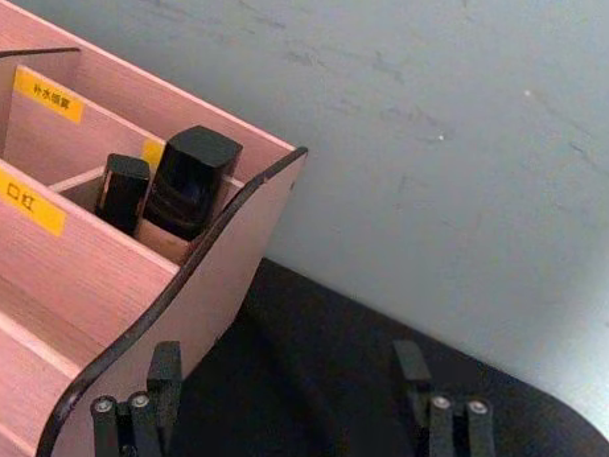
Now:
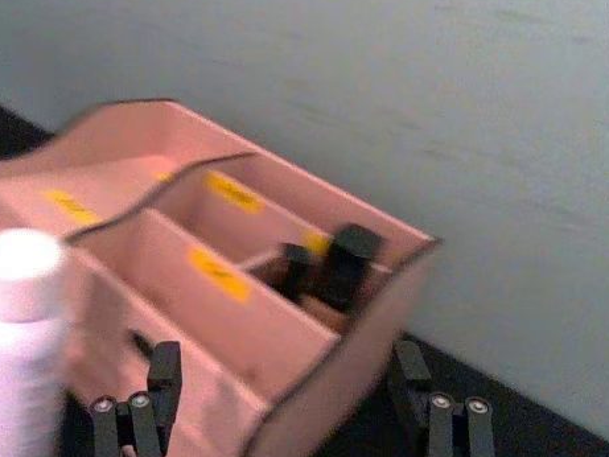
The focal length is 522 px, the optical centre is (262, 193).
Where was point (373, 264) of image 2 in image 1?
[225, 178]
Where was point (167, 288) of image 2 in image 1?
out of view
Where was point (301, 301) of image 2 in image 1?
[135, 228]
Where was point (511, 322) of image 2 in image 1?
[377, 242]
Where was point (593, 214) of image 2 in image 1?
[462, 123]
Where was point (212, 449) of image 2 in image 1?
[7, 434]
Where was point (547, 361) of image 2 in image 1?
[410, 279]
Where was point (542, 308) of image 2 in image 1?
[407, 225]
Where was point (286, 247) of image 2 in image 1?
[113, 160]
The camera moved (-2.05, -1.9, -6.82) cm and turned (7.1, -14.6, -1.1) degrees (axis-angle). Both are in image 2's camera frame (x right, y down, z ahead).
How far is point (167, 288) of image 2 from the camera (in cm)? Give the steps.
In image 1: out of view, so can't triangulate
Depth by eye ≈ 35.8 cm
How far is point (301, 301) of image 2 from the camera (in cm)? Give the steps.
In image 1: (135, 228)
Lens distortion: small
Corrected for the turn = (135, 228) rotated by (-7.1, 14.6, 1.1) degrees = (268, 291)
Disparity in x = 268 − 301 = -33 px
Pixels from centre = 268 − 262 = 6 px
Depth = (focal length × move right − pixels from centre × move ahead) ÷ disparity = (522 × (-2.05) − 6 × (-6.82)) ÷ (-33) = (-1070.1 − (-40.92)) ÷ (-33) = -1029.18 ÷ (-33) = 31.2 cm
